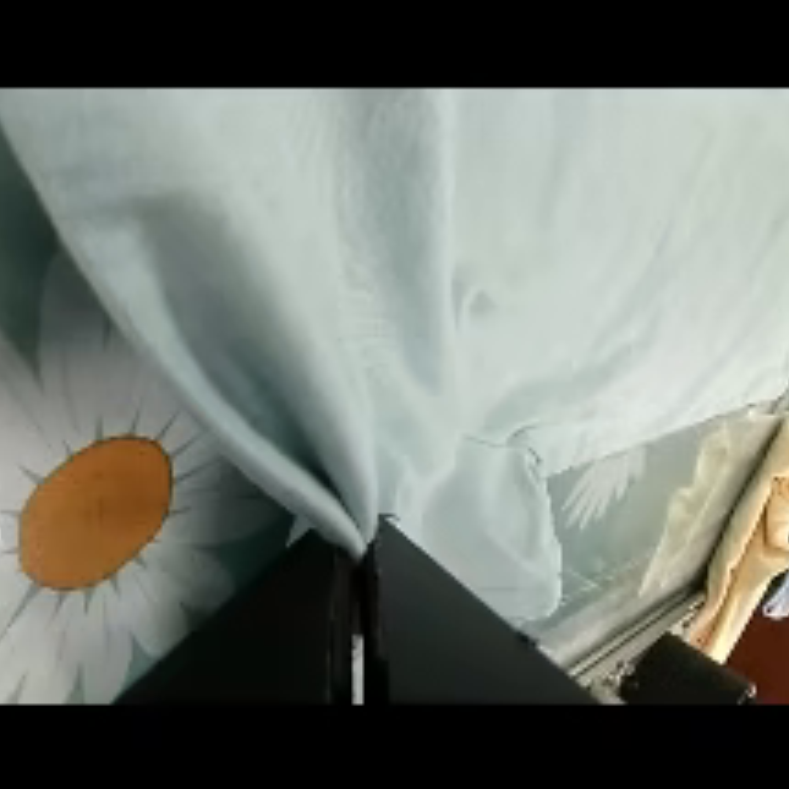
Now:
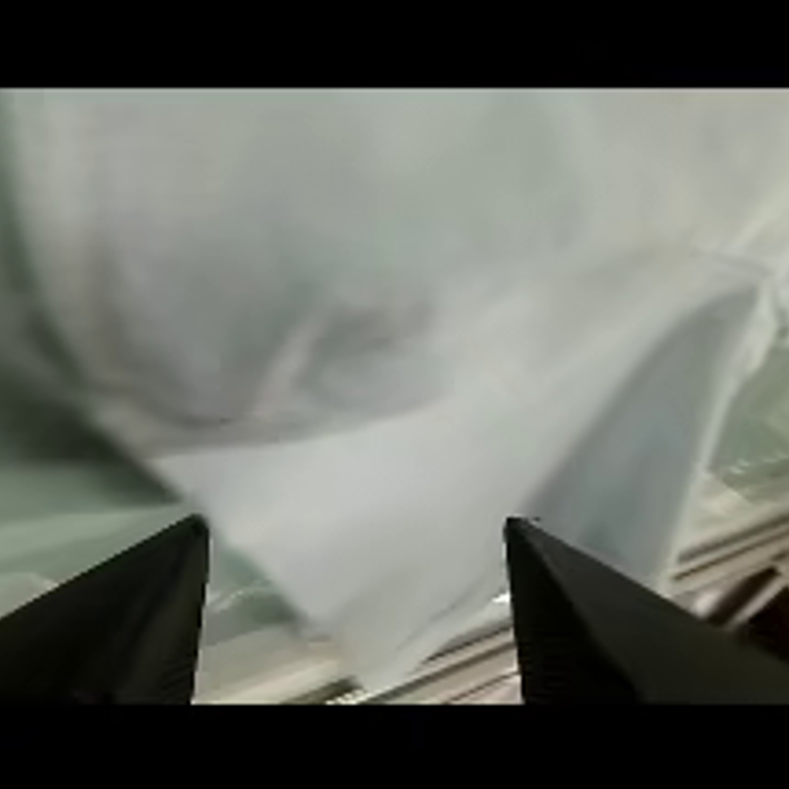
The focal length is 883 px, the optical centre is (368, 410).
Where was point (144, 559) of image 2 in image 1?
on the gripper
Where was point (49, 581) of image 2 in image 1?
out of view
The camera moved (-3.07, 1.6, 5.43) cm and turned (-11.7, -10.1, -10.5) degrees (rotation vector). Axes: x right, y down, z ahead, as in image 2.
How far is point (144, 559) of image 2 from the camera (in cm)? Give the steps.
Match in image 1: it moves with the camera, so can't triangulate
Depth by eye ~ 9.7 cm
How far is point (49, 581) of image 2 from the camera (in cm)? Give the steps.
Match in image 1: out of view, so can't triangulate
Depth by eye ~ 16.8 cm
